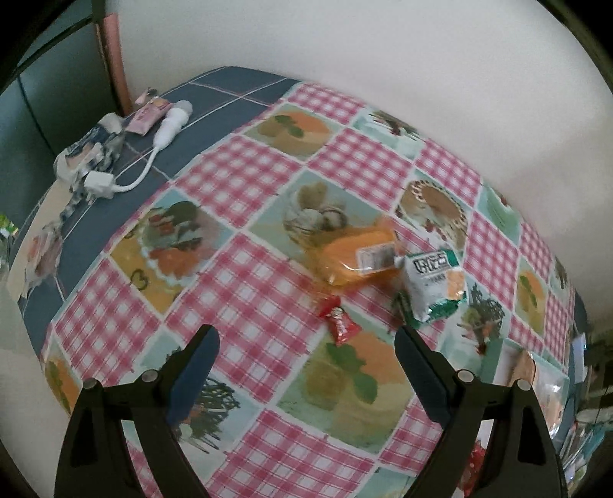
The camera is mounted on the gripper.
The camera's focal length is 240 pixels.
Find the small red candy and give the pixel.
Answer: column 340, row 322
For the log: distance between the point at column 413, row 140 and the point at column 266, row 243?
Answer: 30.1 centimeters.
Point to an orange packet, then give the depth in cm.
Answer: column 356, row 257, 20.0 centimeters
Estimate the distance between the camera and the green-and-white packet.
Answer: 18.8 centimeters.
